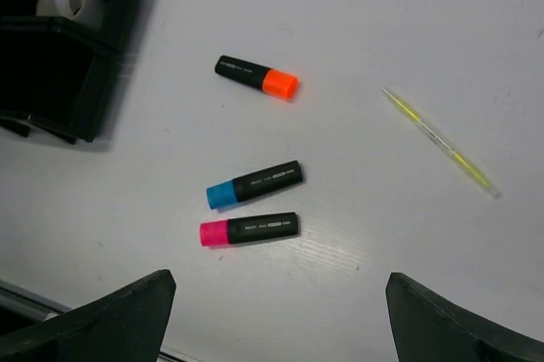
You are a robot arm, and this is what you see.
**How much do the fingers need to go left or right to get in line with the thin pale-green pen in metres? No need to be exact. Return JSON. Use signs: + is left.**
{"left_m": -0.14}

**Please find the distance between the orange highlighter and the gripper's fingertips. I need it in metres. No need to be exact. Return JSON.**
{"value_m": 0.32}

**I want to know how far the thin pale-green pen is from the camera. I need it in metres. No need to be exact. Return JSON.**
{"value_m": 0.37}

